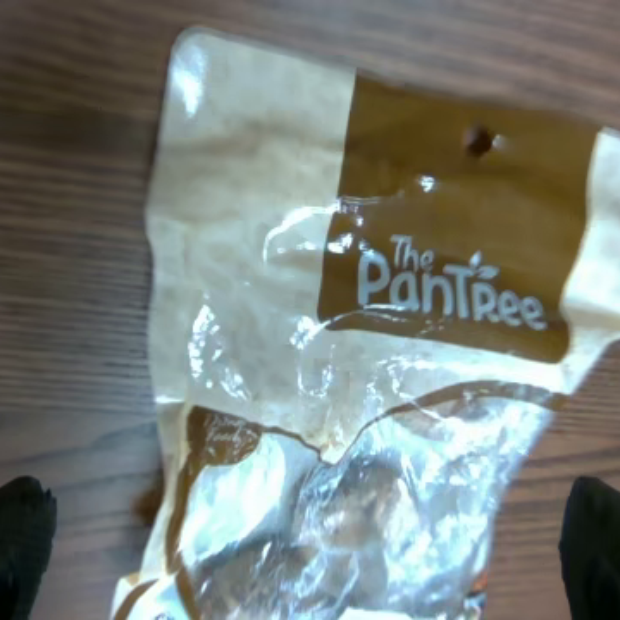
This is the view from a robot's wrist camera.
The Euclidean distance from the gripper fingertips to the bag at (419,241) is 7.9 cm.
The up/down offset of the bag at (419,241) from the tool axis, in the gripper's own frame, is 2.5 cm up.
